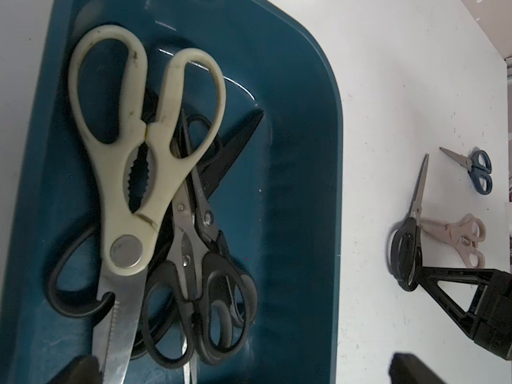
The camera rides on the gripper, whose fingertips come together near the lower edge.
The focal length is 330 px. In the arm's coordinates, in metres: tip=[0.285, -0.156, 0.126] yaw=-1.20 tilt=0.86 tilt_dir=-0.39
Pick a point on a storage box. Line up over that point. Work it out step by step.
Storage box: at (300, 199)
Where the gripper would land: (135, 306)
Error right in the picture ≈ 0.105 m
Error up in the picture ≈ 0.052 m
Picture right, in the arm's axes = (cos(yaw), sin(yaw)) = (cos(-1.20), sin(-1.20)) = (0.362, -0.932)
Picture up, in the arm's axes = (-sin(yaw), cos(yaw)) = (0.932, 0.362)
Move = error right · picture right + error up · picture up = 0.105 · (0.362, -0.932) + 0.052 · (0.932, 0.362) = (0.086, -0.079) m
Goal = tip + move = (0.285, -0.156) + (0.086, -0.079) = (0.371, -0.235) m
Distance to move = √(0.086² + (-0.079)²) = 0.117 m
Lined up already (within 0.02 m)? 0.117 ≥ 0.02, so no
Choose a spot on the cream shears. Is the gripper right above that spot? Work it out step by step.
Cream shears: at (133, 179)
Where the gripper would land: (135, 306)
Error right in the picture ≈ 0.001 m
Error up in the picture ≈ 0.061 m
Picture right, in the arm's axes = (cos(yaw), sin(yaw)) = (cos(-1.20), sin(-1.20)) = (0.362, -0.932)
Picture up, in the arm's axes = (-sin(yaw), cos(yaw)) = (0.932, 0.362)
Move = error right · picture right + error up · picture up = 0.001 · (0.362, -0.932) + 0.061 · (0.932, 0.362) = (0.057, 0.021) m
Goal = tip + move = (0.285, -0.156) + (0.057, 0.021) = (0.342, -0.135) m
Distance to move = √(0.057² + 0.021²) = 0.061 m
Lined up (within 0.02 m)? 0.061 ≥ 0.02, so no
